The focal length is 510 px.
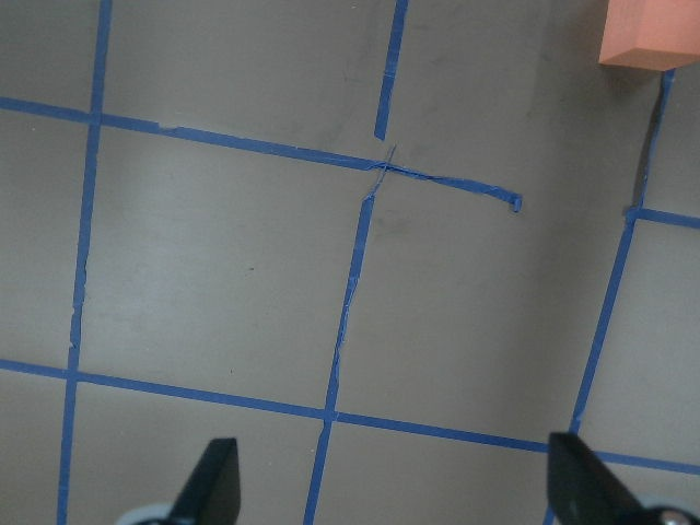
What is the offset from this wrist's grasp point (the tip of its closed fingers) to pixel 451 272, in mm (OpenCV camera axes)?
(79, -50, 304)

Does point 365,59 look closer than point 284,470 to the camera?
Yes

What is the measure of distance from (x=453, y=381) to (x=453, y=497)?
12.4 cm

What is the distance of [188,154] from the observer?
44.2 centimetres

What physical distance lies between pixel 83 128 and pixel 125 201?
0.07 m

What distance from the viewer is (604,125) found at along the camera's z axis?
442 mm

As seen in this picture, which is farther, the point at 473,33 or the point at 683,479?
the point at 683,479

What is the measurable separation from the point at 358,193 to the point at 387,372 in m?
0.17

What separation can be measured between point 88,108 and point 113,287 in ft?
0.52

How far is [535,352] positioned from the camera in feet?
1.57

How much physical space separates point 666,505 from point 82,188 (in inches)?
25.27

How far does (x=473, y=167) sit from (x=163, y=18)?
0.29 metres

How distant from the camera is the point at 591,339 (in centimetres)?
47.8

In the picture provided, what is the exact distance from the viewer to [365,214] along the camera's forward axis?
45.4cm

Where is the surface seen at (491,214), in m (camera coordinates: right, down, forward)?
(0.126, -0.044, 0.455)

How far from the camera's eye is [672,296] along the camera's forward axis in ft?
1.55

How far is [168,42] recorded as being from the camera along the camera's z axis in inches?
16.74

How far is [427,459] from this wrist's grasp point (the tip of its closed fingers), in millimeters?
370

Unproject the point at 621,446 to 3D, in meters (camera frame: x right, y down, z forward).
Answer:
(0.267, 0.180, 0.499)

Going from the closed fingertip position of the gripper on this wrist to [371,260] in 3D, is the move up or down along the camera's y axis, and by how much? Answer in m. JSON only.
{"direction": "up", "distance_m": 0.061}

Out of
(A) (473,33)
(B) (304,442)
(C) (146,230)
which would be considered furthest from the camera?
(B) (304,442)

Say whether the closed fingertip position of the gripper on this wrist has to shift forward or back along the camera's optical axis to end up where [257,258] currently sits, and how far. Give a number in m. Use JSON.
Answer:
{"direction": "forward", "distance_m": 0.300}

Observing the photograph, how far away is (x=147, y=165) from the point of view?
444mm

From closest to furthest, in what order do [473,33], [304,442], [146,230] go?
[473,33] < [146,230] < [304,442]

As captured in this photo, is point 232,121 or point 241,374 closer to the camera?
point 232,121

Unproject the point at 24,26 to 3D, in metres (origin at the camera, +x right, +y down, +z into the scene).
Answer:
(-0.273, -0.199, 0.422)

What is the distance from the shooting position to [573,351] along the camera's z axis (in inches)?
18.90
